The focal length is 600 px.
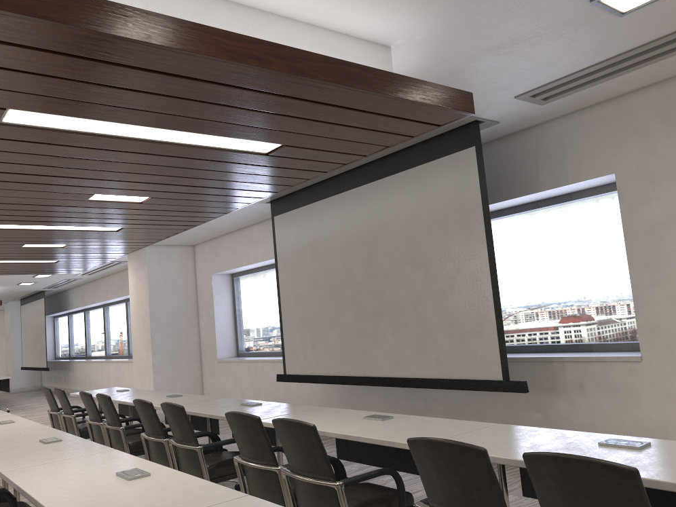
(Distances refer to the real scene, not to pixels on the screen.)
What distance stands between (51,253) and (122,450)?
289cm

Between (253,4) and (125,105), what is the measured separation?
0.78m

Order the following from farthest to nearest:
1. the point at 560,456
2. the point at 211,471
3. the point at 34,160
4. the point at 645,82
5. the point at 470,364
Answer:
the point at 470,364
the point at 645,82
the point at 211,471
the point at 34,160
the point at 560,456

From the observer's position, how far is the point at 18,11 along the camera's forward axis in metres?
1.93

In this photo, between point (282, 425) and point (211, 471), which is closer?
point (282, 425)

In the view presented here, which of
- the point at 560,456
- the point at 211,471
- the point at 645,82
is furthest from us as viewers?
the point at 645,82

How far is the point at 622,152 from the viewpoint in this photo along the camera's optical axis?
4.69 metres

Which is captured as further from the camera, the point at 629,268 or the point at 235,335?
the point at 235,335

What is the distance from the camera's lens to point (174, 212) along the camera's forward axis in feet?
17.3

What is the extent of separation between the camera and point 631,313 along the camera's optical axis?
16.6 feet

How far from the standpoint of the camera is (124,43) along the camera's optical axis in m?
2.19

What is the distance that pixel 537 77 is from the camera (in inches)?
164

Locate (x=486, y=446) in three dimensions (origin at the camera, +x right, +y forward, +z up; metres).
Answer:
(0.66, 2.68, -0.86)

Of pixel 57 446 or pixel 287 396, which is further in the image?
pixel 287 396

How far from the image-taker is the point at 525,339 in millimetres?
5858

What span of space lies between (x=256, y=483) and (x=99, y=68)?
2343mm

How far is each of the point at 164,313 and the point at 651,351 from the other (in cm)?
772

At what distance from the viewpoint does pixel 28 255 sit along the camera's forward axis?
7028 mm

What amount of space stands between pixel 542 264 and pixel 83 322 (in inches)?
592

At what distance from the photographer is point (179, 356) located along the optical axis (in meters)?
10.2

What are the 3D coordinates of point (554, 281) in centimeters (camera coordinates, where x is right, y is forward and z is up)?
(202, 561, -26)

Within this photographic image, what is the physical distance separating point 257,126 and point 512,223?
138 inches

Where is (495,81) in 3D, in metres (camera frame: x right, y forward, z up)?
(1.09, 4.16, 1.19)
